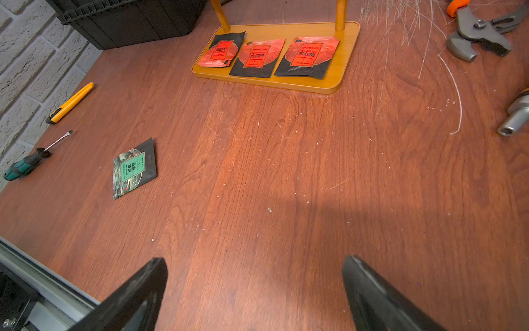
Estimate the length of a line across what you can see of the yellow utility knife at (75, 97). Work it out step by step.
Real size: about 15.5 cm
Edge pixels: (48, 123), (92, 82)
Apparent size = sqrt((92 - 48)^2 + (123 - 82)^2) = 60 px
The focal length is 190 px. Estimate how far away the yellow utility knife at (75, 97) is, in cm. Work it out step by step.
Distance from the camera = focal length * real size / apparent size = 190 * 15.5 / 60 = 49.1 cm
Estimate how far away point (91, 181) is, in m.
0.358
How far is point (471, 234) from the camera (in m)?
0.171
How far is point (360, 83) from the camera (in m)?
0.271
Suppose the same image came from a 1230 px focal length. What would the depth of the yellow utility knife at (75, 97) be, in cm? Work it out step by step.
Distance from the camera = focal length * real size / apparent size = 1230 * 15.5 / 60 = 317.8 cm
